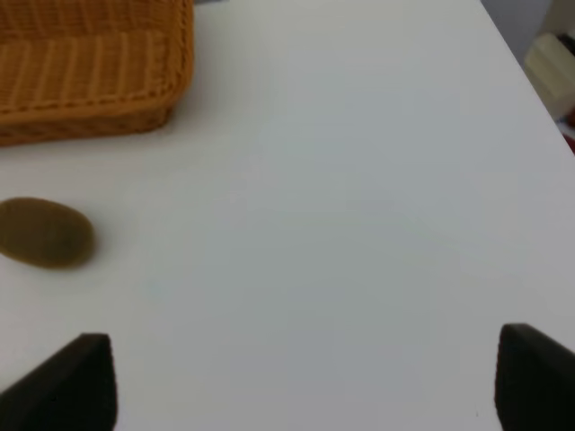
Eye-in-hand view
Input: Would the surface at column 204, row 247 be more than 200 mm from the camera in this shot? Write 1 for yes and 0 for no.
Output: 1
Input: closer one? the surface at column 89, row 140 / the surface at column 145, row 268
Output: The surface at column 145, row 268.
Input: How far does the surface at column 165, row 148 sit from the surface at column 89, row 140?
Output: 69 mm.
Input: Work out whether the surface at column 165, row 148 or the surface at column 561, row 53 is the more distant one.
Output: The surface at column 561, row 53.
